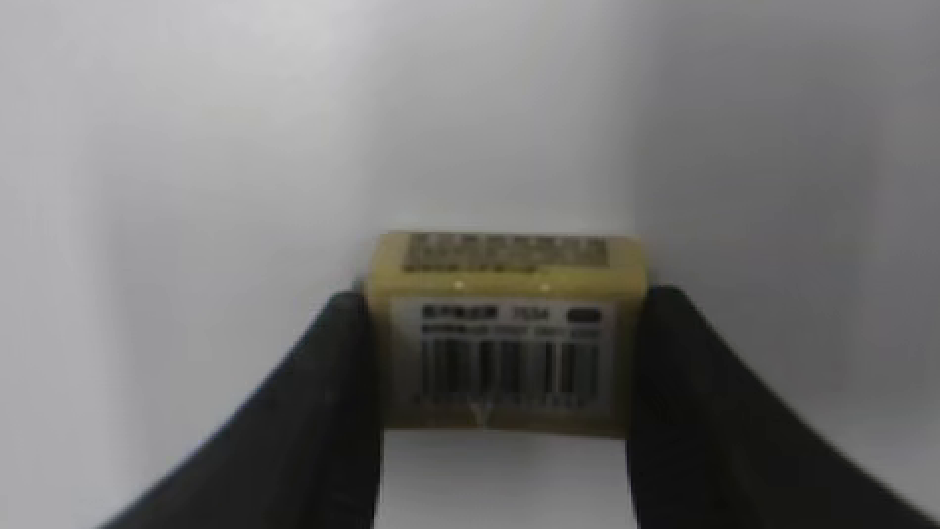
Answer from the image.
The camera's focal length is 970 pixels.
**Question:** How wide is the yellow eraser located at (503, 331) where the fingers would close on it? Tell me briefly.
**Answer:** That'd be about 2.9 cm.

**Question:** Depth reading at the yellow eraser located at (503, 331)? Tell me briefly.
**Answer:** I'd estimate 10.7 cm.

